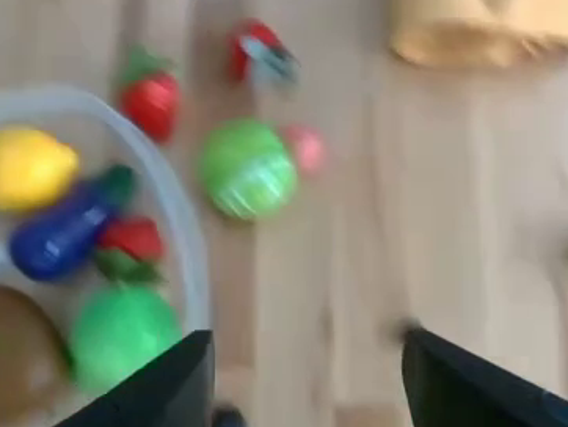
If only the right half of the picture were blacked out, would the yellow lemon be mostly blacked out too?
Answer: no
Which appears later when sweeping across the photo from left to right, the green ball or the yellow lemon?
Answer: the green ball
